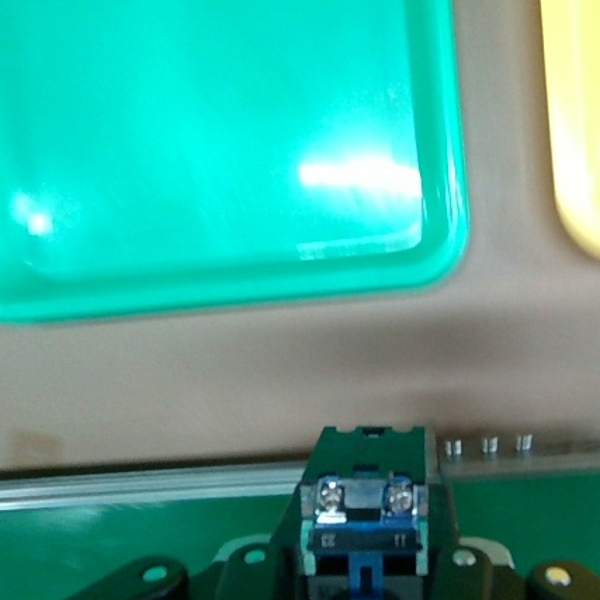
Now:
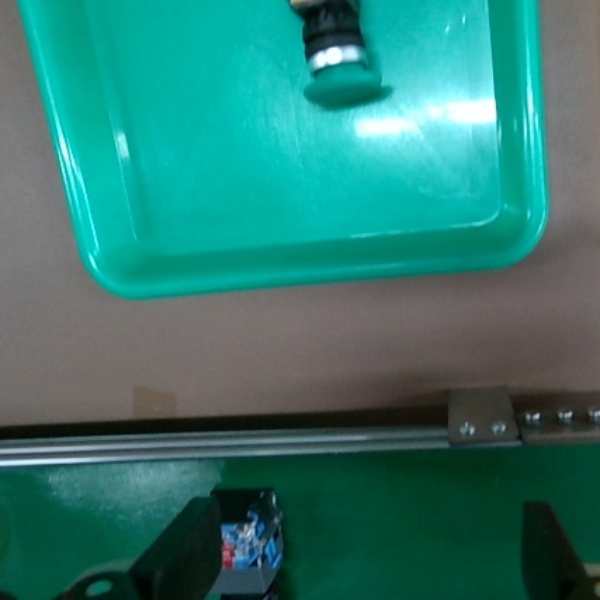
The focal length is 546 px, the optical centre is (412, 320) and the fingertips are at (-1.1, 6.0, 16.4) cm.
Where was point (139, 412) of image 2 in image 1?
[16, 458]
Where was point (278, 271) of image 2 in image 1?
[176, 291]
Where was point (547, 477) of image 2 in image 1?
[472, 515]
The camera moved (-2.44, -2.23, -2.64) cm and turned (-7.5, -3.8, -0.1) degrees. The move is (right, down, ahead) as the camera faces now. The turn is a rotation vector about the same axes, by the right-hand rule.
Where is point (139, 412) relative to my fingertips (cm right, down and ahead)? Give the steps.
Match in image 1: (16, 458)
Lens distortion: small
Corrected for the turn = (16, 458) rotated by (7.5, 3.8, 0.1) degrees = (77, 379)
Disparity in x = 77 - 139 = -62 px
Pixels from centre = 77 - 412 = -335 px
Depth = (focal length × move right - pixels from centre × move ahead) / disparity = (546 × (-2.44) - (-335) × (-2.64)) / (-62) = (-1332.24 - 884.4) / (-62) = -2216.64 / (-62) = 35.8 cm
Right of the camera ≈ -18.1 cm
Down from the camera ≈ 6.1 cm
Offset = (right, down, depth) - fingertips = (-18.1, 6.1, 35.8) - (-1.1, 6.0, 16.4) = (-17.0, 0.1, 19.4) cm
If I closed now, would that point be between the fingertips? no
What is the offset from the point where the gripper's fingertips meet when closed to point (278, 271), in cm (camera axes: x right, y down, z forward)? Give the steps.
Match in image 1: (176, 291)
Lens distortion: small
Corrected for the turn = (176, 291) rotated by (7.5, 3.8, 0.1) degrees = (215, 220)
Disparity in x = 215 - 278 = -63 px
Pixels from centre = 215 - 412 = -197 px
Depth = (focal length × move right - pixels from centre × move ahead) / disparity = (546 × (-2.44) - (-197) × (-2.64)) / (-63) = (-1332.24 - 520.08) / (-63) = -1852.32 / (-63) = 29.4 cm
Right of the camera = (x - centre x) × depth / focal length = (278 - 412) × 29.4 / 546 = -7.2 cm
Down from the camera = (y - centre y) × depth / focal length = (271 - 320) × 29.4 / 546 = -2.6 cm
Offset = (right, down, depth) - fingertips = (-7.2, -2.6, 29.4) - (-1.1, 6.0, 16.4) = (-6.1, -8.6, 13.0) cm
If I closed now, would that point be between the fingertips? no
